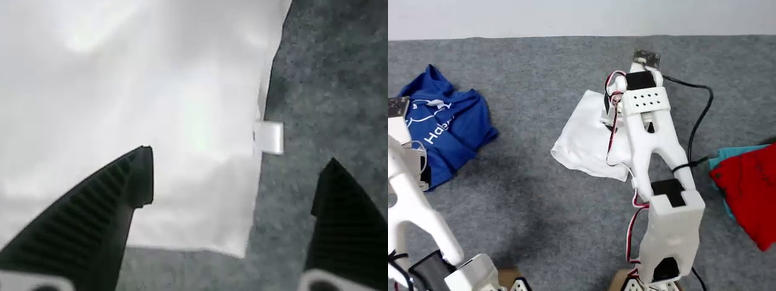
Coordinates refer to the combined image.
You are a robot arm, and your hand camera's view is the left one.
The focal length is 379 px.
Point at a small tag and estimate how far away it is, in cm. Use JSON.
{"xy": [268, 138], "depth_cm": 18.7}
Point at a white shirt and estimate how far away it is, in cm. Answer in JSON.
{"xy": [113, 63], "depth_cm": 18.4}
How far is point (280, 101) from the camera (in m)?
0.181
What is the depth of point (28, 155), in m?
0.201
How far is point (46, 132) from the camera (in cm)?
19.6
